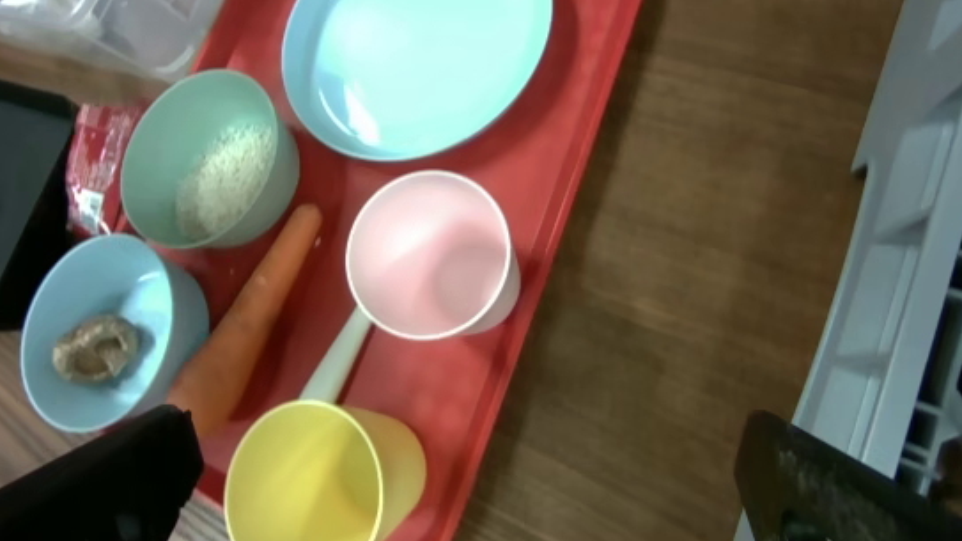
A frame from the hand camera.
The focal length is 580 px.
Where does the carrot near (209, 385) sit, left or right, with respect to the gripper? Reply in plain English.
Relative to the gripper, the carrot near (209, 385) is on the left.

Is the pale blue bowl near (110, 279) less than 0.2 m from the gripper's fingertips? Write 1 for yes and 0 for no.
0

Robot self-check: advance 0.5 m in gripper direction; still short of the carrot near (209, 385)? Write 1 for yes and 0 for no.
0

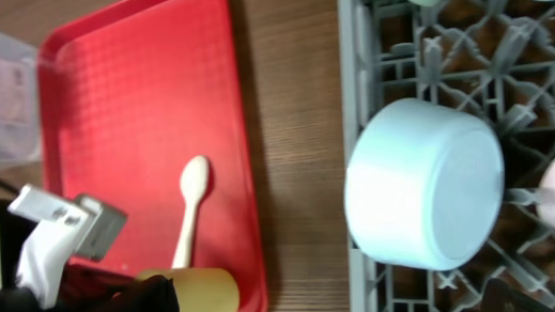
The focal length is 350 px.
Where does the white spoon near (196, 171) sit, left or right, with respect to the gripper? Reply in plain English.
Relative to the gripper, the white spoon near (196, 171) is on the left.

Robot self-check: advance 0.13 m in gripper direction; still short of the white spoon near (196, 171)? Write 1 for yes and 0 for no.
1

